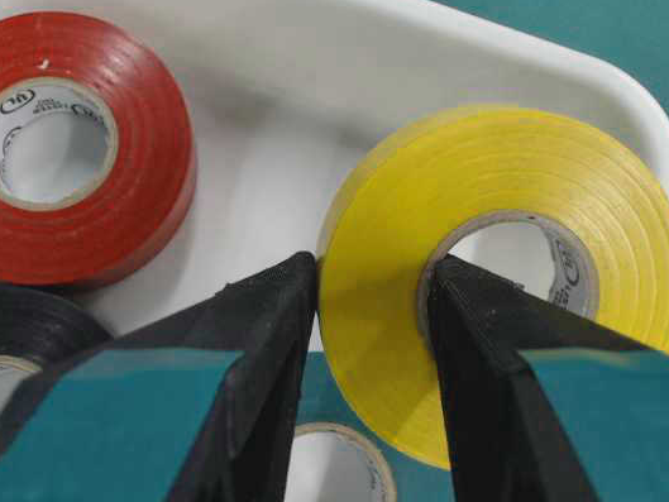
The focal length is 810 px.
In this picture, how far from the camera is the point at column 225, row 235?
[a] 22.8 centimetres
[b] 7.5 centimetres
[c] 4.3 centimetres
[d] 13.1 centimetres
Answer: a
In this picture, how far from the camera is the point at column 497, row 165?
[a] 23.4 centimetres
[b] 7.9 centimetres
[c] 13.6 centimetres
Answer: c
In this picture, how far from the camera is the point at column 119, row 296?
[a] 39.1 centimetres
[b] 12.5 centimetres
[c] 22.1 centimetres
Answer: c
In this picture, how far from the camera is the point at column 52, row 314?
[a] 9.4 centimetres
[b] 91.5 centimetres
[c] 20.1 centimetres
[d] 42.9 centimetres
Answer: c
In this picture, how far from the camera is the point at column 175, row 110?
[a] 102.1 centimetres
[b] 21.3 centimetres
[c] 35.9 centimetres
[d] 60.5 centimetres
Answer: b
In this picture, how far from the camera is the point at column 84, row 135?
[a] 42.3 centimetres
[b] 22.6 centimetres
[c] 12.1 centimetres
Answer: b
